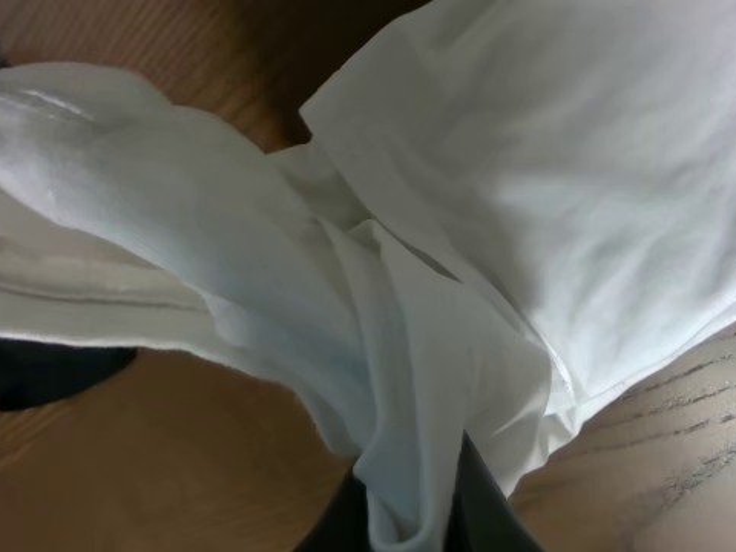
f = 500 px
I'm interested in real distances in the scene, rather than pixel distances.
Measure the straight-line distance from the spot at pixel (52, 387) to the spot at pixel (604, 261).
39.1cm

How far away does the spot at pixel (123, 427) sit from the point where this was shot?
37.2cm

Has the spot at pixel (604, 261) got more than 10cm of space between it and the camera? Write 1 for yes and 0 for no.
1

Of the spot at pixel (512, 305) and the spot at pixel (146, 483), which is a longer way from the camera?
the spot at pixel (146, 483)

